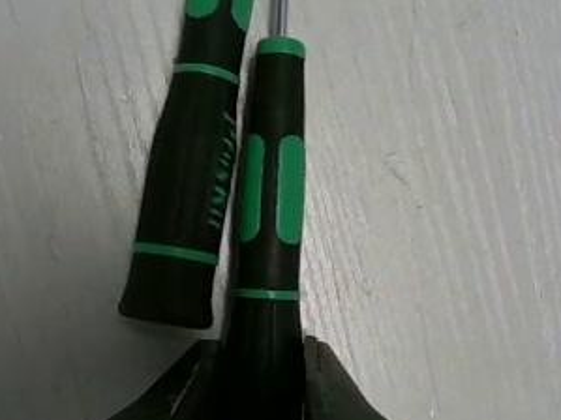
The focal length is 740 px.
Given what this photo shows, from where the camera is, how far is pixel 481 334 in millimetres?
159

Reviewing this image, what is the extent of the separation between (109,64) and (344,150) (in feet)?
0.17

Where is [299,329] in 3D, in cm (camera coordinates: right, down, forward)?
(0.4, 2.3, 14.3)

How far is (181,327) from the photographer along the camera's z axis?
0.485ft

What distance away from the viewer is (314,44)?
15.7 centimetres

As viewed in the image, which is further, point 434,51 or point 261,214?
point 434,51

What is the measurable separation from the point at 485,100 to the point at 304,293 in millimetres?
58

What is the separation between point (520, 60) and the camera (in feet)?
0.54

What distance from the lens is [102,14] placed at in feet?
0.49

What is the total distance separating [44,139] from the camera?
0.15m

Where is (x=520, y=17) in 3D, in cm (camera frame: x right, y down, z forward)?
(5.3, -4.2, 16.6)

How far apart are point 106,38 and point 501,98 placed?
0.09 m

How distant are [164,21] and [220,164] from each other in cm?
3.3

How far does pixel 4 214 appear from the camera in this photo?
144 millimetres

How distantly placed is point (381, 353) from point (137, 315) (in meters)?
0.05

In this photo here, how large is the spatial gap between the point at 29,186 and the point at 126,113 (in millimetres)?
24

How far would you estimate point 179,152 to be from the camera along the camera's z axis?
14.1 centimetres

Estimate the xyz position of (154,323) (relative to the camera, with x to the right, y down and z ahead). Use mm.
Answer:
(-25, 23, 147)

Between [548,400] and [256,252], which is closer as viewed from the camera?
[256,252]

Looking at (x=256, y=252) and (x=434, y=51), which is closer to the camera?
(x=256, y=252)

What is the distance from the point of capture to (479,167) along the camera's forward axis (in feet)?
0.53
